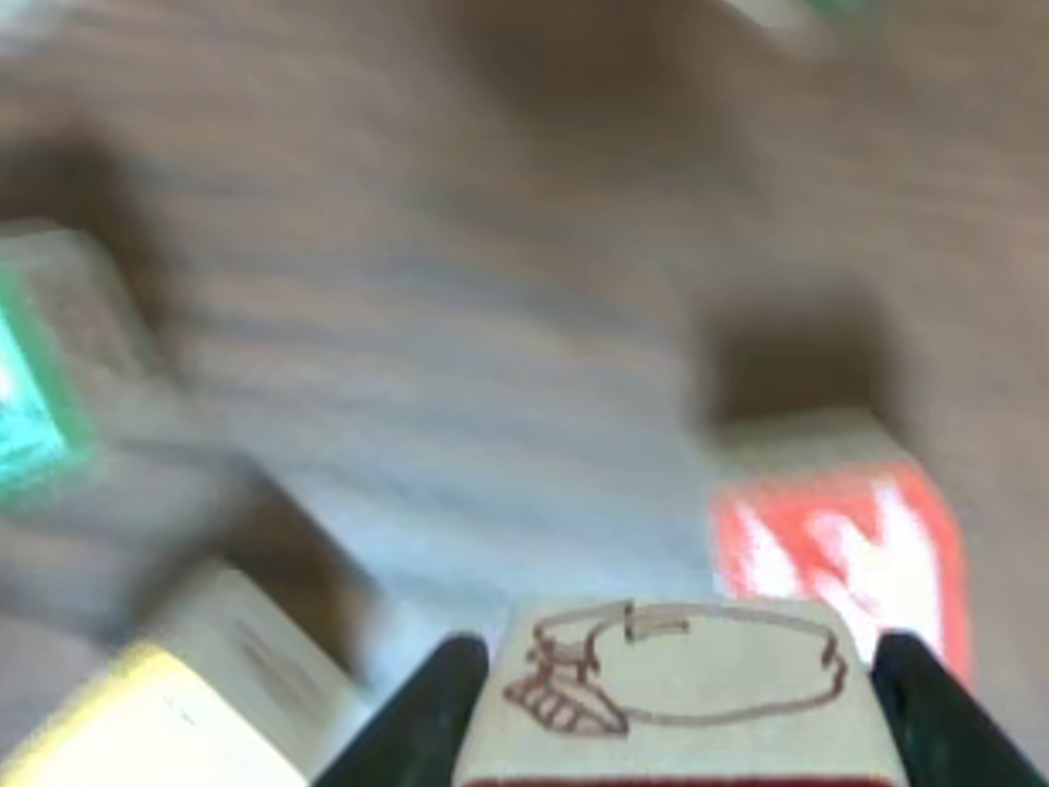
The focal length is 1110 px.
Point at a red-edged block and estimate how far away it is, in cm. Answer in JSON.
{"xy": [677, 768], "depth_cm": 6.7}
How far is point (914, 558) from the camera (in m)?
0.150
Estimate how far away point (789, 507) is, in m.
0.148
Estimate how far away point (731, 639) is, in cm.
8.4
